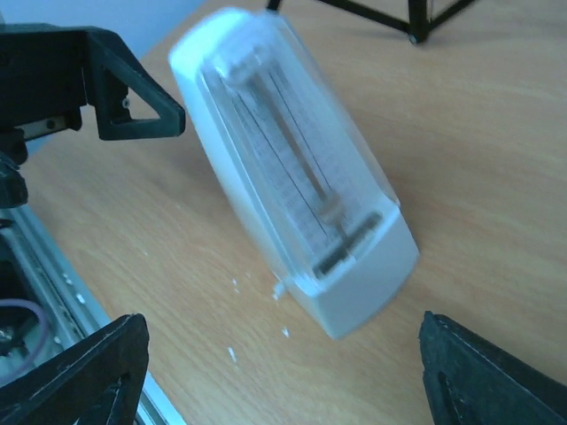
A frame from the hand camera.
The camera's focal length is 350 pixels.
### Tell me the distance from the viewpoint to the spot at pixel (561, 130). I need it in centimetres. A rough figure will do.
28 cm.

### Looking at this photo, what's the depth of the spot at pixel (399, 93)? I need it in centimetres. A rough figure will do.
36 cm.

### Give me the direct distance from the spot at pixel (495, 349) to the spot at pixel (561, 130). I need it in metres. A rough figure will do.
0.29 m.

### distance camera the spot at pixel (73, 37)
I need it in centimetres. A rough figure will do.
20 cm.

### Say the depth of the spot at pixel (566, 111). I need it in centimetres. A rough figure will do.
28 cm.

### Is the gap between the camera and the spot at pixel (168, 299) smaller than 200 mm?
No.

